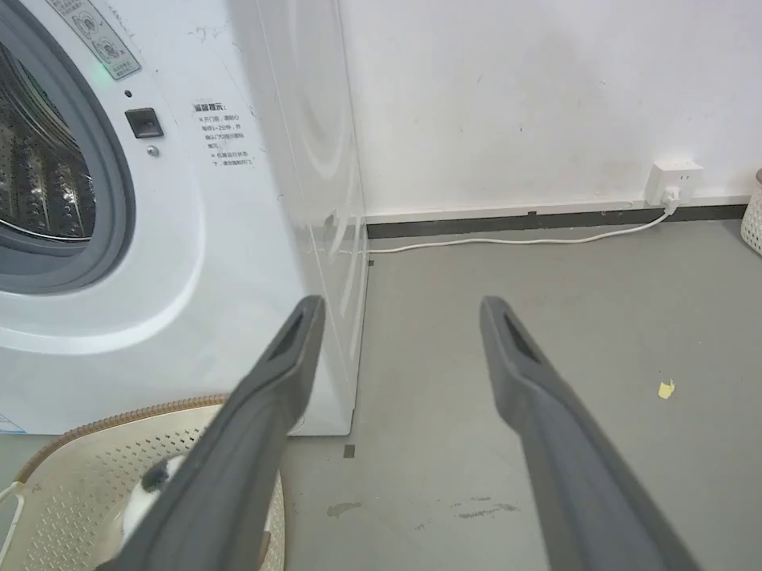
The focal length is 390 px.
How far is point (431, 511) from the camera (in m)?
0.511
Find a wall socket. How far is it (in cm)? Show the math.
Pixel: (676, 173)
Edges: (646, 184), (702, 181)
Apparent size = √((702 - 646)² + (184 - 181)²) = 56 px
Physical size ≈ 11.7 cm
Depth = focal length · physical size / apparent size = 390 · 11.7 / 56 = 81.5 cm
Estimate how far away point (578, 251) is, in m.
0.890
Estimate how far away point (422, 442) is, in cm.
58.4
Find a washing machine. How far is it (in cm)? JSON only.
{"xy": [124, 207], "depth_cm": 34.8}
